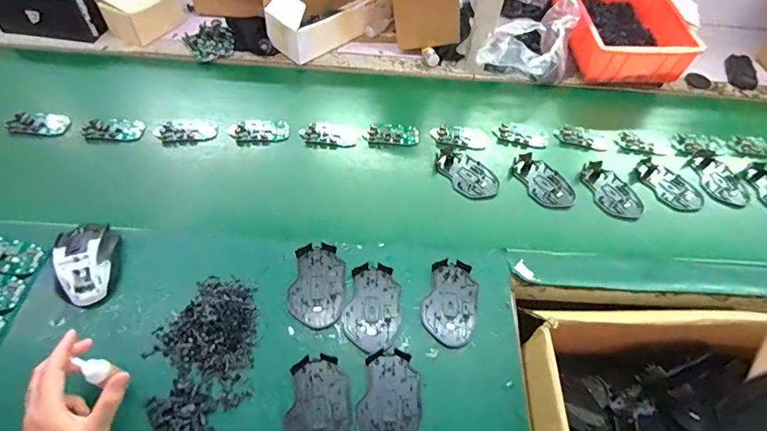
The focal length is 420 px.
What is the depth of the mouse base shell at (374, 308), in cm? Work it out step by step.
Opposite edges: (383, 265), (363, 351)
Real size: about 11.9 cm
Size in pixels = sqrt((383 - 363)^2 + (351 - 265)^2) = 88 px
Depth = focal length * real size / size in pixels = 420 * 11.9 / 88 = 56.8 cm
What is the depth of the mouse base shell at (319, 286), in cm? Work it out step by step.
Opposite edges: (326, 243), (309, 328)
Real size: about 11.8 cm
Size in pixels = sqrt((326 - 309)^2 + (328 - 243)^2) = 87 px
Depth = focal length * real size / size in pixels = 420 * 11.8 / 87 = 57.0 cm
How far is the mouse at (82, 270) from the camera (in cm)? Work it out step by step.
Opposite edges: (87, 223), (86, 307)
Real size: about 11.0 cm
Size in pixels = sqrt((87 - 86)^2 + (307 - 223)^2) = 84 px
Depth = focal length * real size / size in pixels = 420 * 11.0 / 84 = 55.0 cm
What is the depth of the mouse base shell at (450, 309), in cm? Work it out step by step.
Opposite edges: (457, 260), (443, 345)
Real size: about 11.8 cm
Size in pixels = sqrt((457 - 443)^2 + (345 - 260)^2) = 86 px
Depth = focal length * real size / size in pixels = 420 * 11.8 / 86 = 57.6 cm
